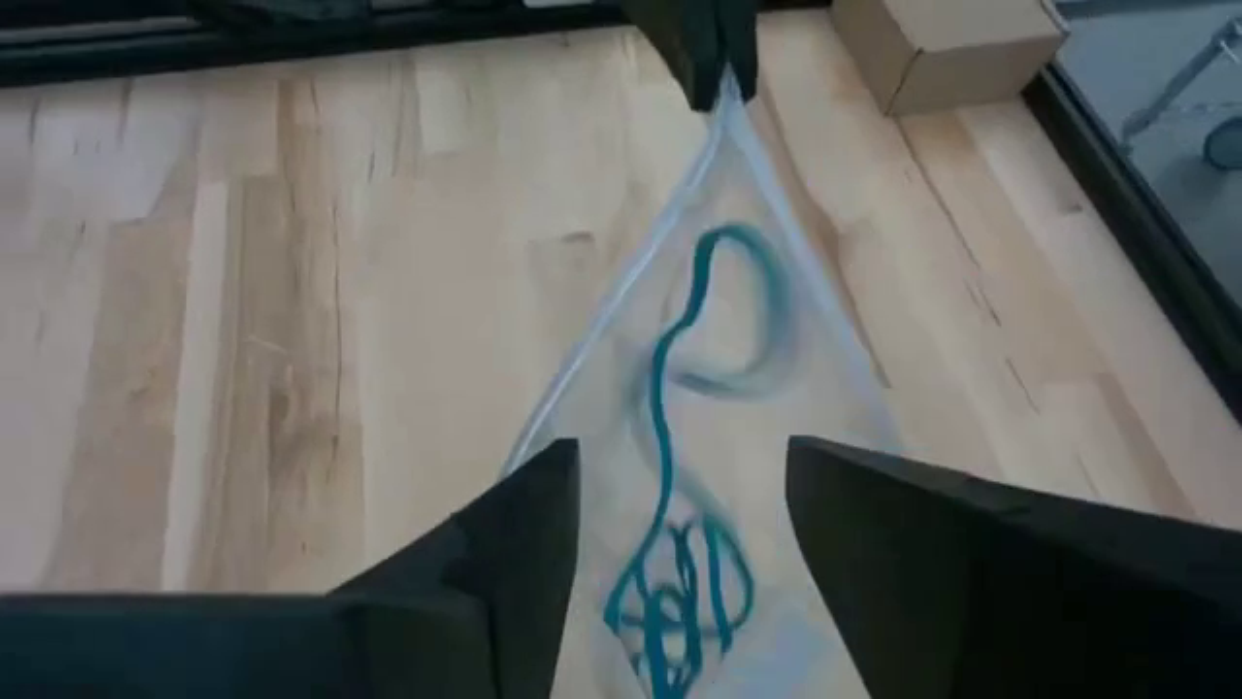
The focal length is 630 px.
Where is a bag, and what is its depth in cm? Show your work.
Position in the image: (719, 366)
Edges: (551, 388), (878, 384)
Size in pixels = √((878 − 551)² + (388 − 384)²) = 327 px
True size ≈ 17.2 cm
Distance from the camera = focal length × true size / size in pixels = 630 × 17.2 / 327 = 33.1 cm
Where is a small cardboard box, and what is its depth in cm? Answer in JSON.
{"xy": [946, 51], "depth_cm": 38.1}
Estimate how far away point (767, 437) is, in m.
0.316
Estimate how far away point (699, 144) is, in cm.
39.9
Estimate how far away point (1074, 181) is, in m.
0.404
